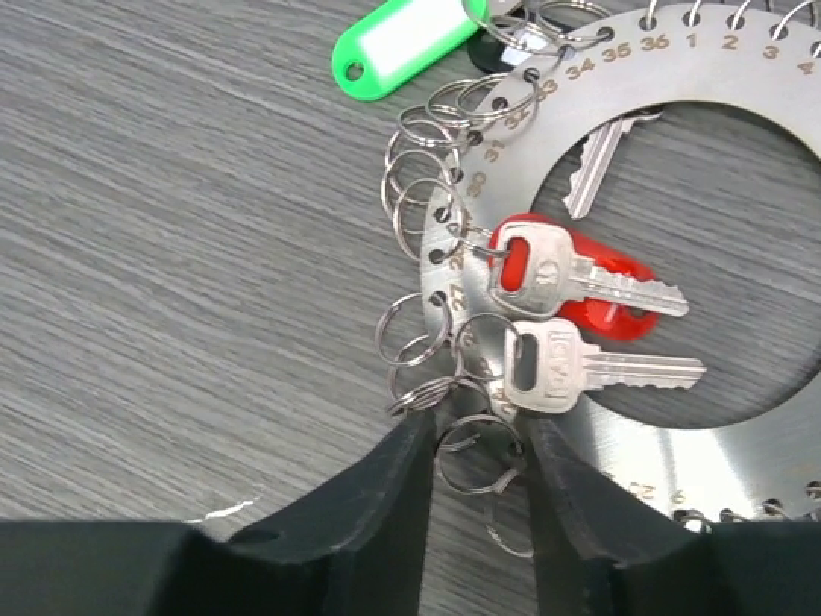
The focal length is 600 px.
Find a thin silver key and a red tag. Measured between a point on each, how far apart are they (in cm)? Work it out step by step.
Thin silver key: at (604, 137), depth ≈ 16.1 cm
Red tag: at (618, 322), depth ≈ 15.3 cm
Difference in the image plane ≈ 5.1 cm
Depth difference = 16.1 - 15.3 = 0.8 cm
Total distance = √(difference in the image plane² + depth difference²) = √(5.1² + 0.8²) = 5.2 cm
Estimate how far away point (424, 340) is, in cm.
16.3
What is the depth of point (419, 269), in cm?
16.5
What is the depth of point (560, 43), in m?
0.165
